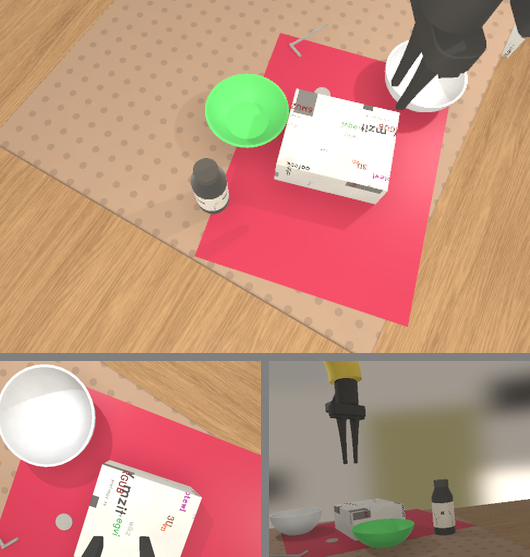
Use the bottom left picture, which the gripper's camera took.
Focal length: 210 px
Camera-to-bowl at <45, 415> range?
[1] 29 centimeters
[2] 6 centimeters
[3] 14 centimeters
[4] 3 centimeters
-> [1]
Find the distance between the coin at <63, 522> and the camera.
[1] 30 centimeters
[2] 16 centimeters
-> [1]
Now determine: the box at <134, 515> or pixel <233, 544>, which is farther from the camera?
[1] pixel <233, 544>
[2] the box at <134, 515>
-> [1]
What's the as-the-crow-flies distance from the bowl at <45, 415> to the box at <134, 515>?
[1] 18 centimeters
[2] 12 centimeters
-> [1]
Depth order question: does pixel <171, 384> come after pixel <130, 480> going away from the camera?
[1] Yes
[2] No
-> [1]
Estimate depth: pixel <20, 380>.
[1] 52 centimeters
[2] 25 centimeters
-> [2]
dist the coin at <63, 522> to pixel <171, 384>?
[1] 100 centimeters
[2] 150 centimeters
-> [1]
Which of pixel <161, 554> and pixel <21, 553> is at the front, depth-wise?
[1] pixel <21, 553>
[2] pixel <161, 554>
-> [2]
